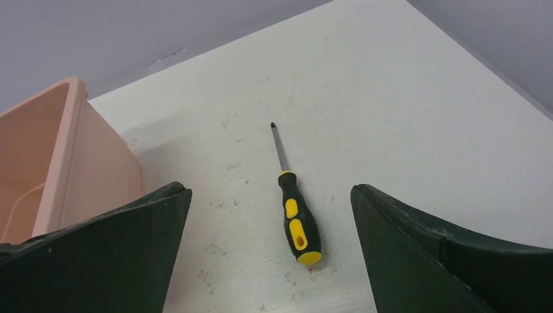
Length of the straight line joining the bin at x=59, y=163 and the spot at x=445, y=215? Answer skip if you can't see it. 31.0 cm
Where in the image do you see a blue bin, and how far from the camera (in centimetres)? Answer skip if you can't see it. skip
Give the depth of the spot at x=462, y=195 relative to the camera. 24.0 cm
What is the distance between the camera and the spot at x=120, y=77? 61.8 cm
Based on this photo, what's the distance between the table at x=404, y=117 and the spot at x=462, y=210? Answer skip if you can't see it. 11.7 cm
